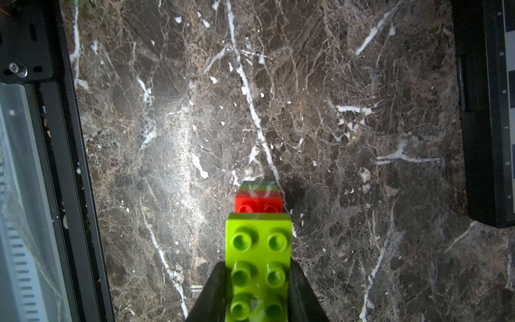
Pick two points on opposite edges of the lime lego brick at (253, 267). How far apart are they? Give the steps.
Actual span ~ 2.9 cm
Edge pixels: (226, 267), (289, 268)
Apparent span = sqrt((289 - 226)**2 + (268 - 267)**2) = 63 px
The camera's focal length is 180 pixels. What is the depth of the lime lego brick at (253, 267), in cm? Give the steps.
Distance from the camera = focal length * actual span / apparent span = 180 * 2.9 / 63 = 8.3 cm
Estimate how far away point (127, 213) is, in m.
0.226
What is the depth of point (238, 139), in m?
0.209
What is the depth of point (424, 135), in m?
0.200
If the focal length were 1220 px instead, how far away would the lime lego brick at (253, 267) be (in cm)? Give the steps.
Distance from the camera = focal length * actual span / apparent span = 1220 * 2.9 / 63 = 56.2 cm
